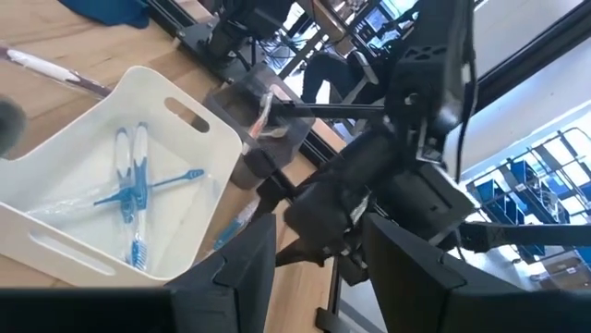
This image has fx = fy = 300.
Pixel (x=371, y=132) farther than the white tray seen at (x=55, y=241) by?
Taking the white tray seen at (x=55, y=241) as the reference, pixel (x=371, y=132) is farther away by 4.6 inches.
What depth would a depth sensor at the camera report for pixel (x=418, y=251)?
The range from the camera to pixel (x=418, y=251) is 2.9 inches.
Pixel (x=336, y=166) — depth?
Seen from the camera, pixel (x=336, y=166) lies at a depth of 12.0 inches.
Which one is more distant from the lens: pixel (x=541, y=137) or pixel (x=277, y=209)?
Of pixel (x=541, y=137) and pixel (x=277, y=209), the camera is farther from pixel (x=541, y=137).
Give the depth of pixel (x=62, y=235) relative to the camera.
The camera is separated from pixel (x=62, y=235) by 7.1 inches.
